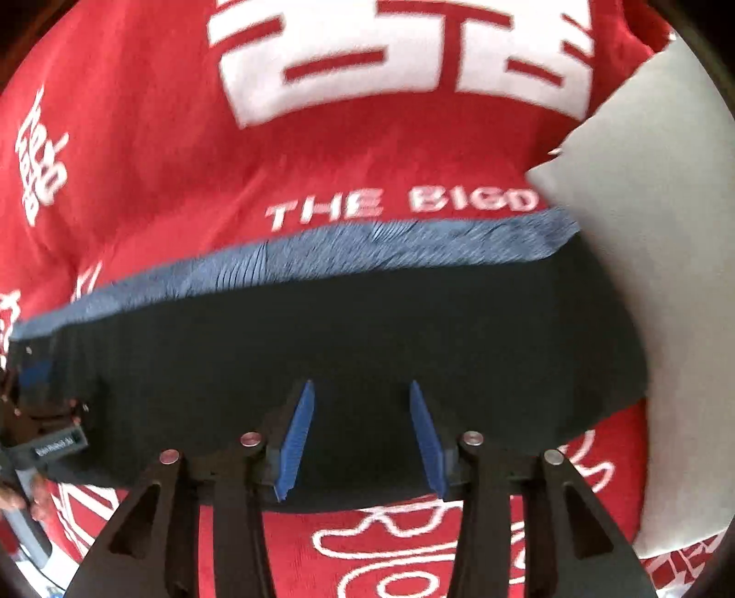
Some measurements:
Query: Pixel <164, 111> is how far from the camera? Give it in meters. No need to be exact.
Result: ~0.14 m
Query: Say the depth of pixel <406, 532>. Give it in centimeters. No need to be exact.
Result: ~13 cm
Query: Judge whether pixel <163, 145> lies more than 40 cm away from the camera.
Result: no
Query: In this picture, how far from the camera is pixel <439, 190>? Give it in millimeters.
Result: ~212 mm
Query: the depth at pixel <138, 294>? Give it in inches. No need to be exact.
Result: ~7 in
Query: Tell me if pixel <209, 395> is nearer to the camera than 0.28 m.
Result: yes
